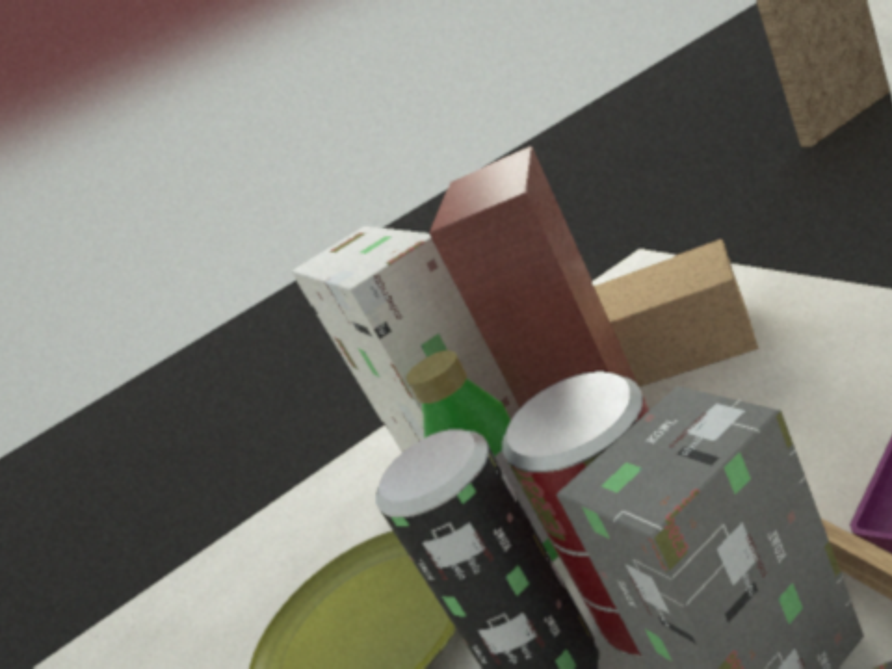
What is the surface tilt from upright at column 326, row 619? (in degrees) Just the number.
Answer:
90
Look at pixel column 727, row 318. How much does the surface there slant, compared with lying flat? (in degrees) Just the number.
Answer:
90
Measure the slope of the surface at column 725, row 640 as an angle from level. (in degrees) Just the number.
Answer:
90
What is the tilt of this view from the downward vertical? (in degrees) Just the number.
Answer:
69
